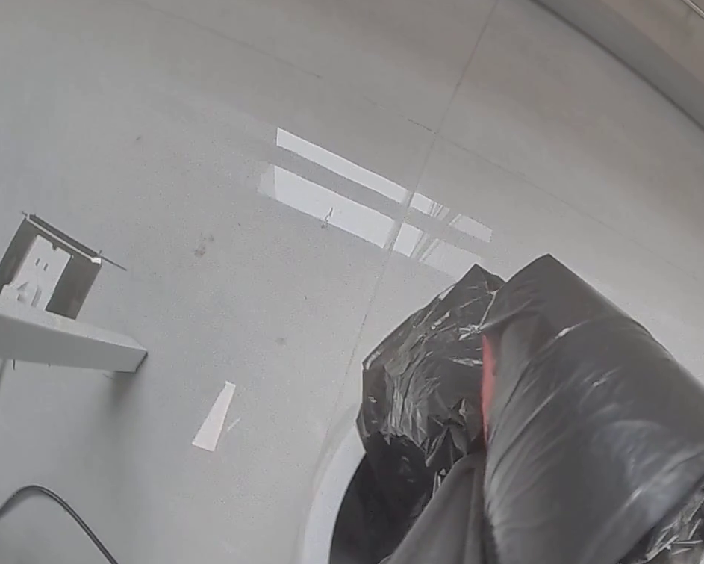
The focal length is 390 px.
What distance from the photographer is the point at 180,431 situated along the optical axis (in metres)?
0.37

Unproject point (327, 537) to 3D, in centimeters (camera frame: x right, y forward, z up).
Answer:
(-1.6, 14.3, -10.1)

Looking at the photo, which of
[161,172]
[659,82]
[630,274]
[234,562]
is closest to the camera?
[234,562]

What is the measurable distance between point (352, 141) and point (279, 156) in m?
0.09

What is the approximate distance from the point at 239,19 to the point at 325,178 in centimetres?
28.3

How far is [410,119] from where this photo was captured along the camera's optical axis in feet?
1.62

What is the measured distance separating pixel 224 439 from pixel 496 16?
0.76 m

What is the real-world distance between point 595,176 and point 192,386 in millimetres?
625

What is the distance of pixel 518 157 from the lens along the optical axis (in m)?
0.51

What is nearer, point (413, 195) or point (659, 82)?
point (413, 195)

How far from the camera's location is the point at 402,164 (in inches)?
18.68

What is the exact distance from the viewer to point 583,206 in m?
0.50

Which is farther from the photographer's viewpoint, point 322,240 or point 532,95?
point 532,95

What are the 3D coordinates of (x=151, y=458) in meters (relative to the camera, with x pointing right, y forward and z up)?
(-0.202, 0.360, -0.166)

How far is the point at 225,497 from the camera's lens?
36.0 centimetres

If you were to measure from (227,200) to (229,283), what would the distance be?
9.2cm

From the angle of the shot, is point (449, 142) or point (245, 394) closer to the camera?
point (245, 394)

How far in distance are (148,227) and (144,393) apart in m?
0.17

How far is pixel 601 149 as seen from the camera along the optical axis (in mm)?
542

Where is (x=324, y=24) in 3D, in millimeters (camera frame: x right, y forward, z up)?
(-62, 512, 369)

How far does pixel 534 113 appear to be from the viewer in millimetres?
533

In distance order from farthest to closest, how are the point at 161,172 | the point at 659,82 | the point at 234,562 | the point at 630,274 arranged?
the point at 659,82, the point at 630,274, the point at 161,172, the point at 234,562

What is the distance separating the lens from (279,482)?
14.59 inches
